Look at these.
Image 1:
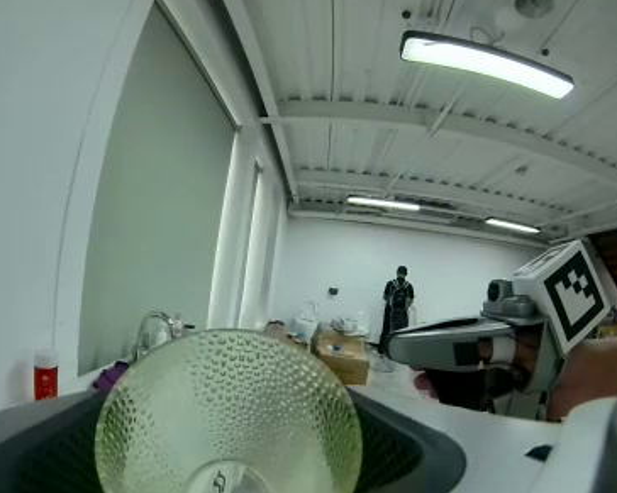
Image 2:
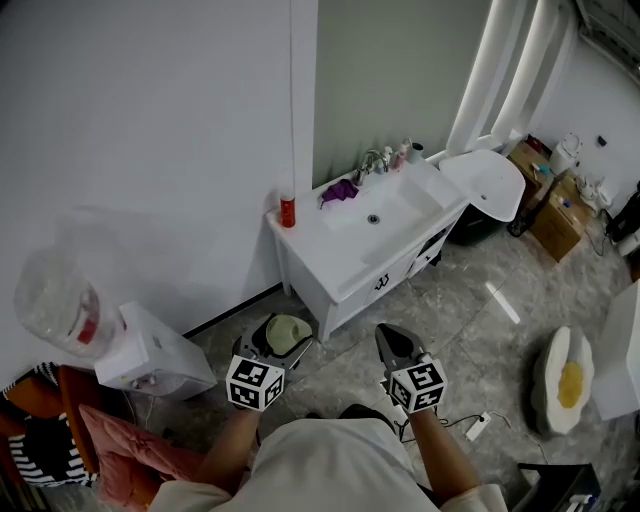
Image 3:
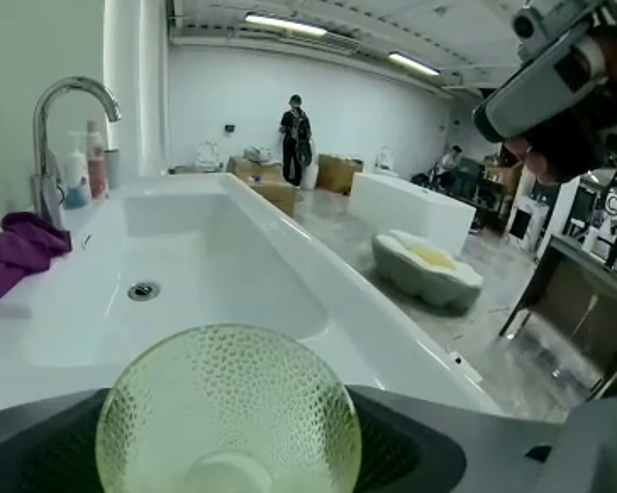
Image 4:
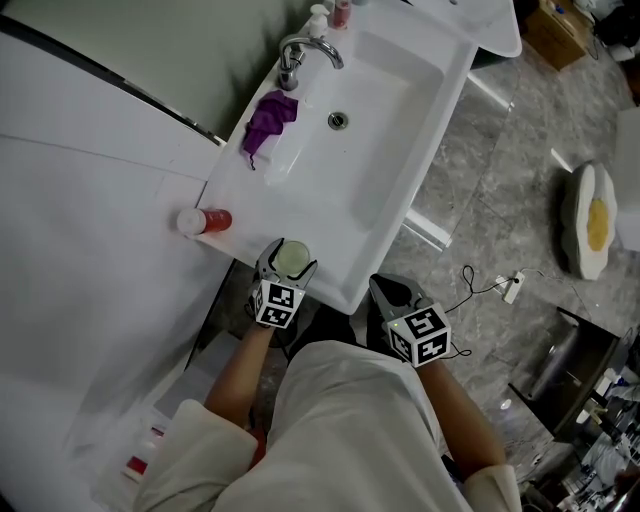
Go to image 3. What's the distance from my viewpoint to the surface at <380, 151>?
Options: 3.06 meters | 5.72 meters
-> 5.72 meters
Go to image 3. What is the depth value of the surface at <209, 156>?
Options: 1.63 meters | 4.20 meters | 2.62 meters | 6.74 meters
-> 4.20 meters
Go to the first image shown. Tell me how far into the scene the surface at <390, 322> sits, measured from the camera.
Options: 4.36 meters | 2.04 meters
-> 4.36 meters
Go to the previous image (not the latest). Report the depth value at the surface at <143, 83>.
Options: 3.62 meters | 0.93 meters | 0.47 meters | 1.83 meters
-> 1.83 meters
